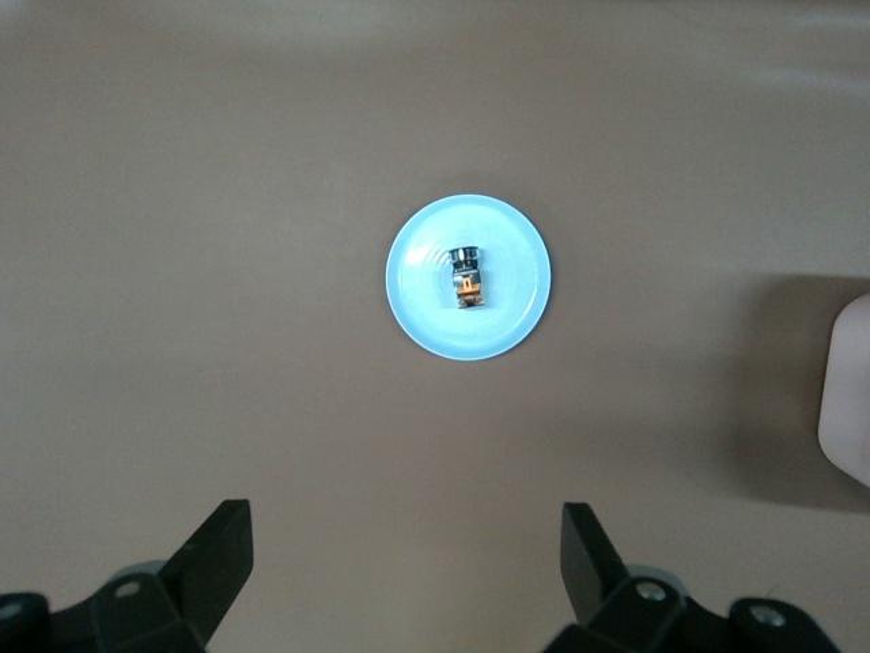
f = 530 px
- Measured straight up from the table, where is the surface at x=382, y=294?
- Measured up from the table, the surface at x=382, y=294 is at 0.0 cm.
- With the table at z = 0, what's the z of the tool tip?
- The fingertips are 45.8 cm off the table.
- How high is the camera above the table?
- The lens's height over the table is 61.5 cm.
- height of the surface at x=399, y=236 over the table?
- Measured up from the table, the surface at x=399, y=236 is at 1.7 cm.
